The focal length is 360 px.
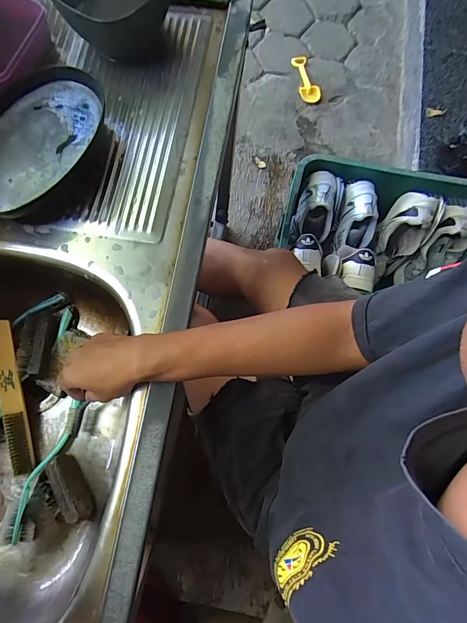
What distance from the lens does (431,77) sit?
1388 mm

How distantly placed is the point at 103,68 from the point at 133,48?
5.2 centimetres

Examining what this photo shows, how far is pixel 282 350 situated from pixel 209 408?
0.18 meters

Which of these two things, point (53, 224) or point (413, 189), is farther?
point (413, 189)

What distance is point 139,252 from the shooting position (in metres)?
0.47

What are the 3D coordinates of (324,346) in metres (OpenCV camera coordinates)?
(0.096, 0.040, 0.398)

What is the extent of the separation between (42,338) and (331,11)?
1877 mm

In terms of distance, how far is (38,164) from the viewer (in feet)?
1.55

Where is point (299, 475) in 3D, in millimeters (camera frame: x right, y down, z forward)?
(75, 190, 407)

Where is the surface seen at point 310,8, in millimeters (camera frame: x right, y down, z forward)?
(307, -1251, 1672)

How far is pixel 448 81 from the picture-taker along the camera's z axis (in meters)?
1.39

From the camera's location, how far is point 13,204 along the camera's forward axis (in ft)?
1.47

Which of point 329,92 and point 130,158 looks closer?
point 130,158

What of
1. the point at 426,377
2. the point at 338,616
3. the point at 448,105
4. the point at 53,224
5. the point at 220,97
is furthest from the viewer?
the point at 448,105

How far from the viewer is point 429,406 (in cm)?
30.1

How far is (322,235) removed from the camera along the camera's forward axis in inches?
40.70

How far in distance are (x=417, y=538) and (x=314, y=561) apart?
8.7 centimetres

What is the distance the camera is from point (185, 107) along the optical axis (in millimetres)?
546

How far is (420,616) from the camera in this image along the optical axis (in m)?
0.18

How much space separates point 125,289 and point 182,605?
3.113 ft

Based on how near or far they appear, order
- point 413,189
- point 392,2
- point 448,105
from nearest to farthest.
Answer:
1. point 413,189
2. point 448,105
3. point 392,2

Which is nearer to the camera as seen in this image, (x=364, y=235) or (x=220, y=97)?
(x=220, y=97)

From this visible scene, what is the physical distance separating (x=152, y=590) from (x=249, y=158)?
4.637 feet
